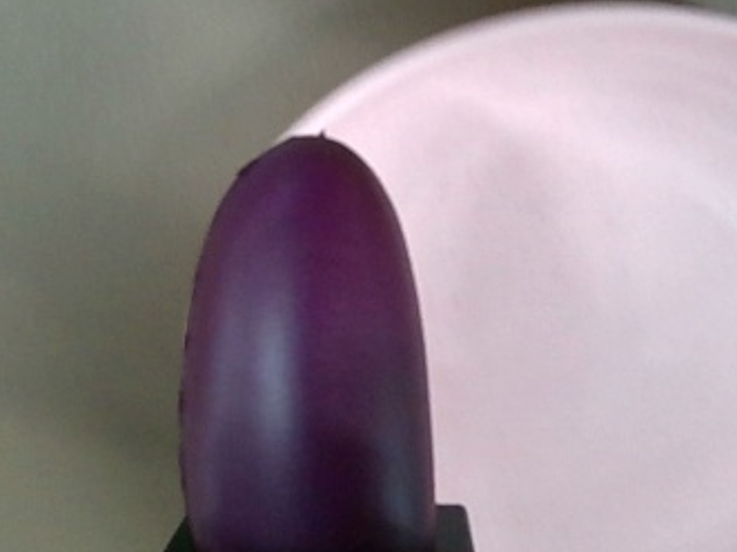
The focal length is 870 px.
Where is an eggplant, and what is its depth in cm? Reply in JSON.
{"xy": [308, 441], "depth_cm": 11.3}
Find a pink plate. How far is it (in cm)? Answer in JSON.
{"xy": [709, 270], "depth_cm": 21.9}
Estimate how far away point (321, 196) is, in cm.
11.9
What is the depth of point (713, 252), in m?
0.217
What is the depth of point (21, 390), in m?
0.248
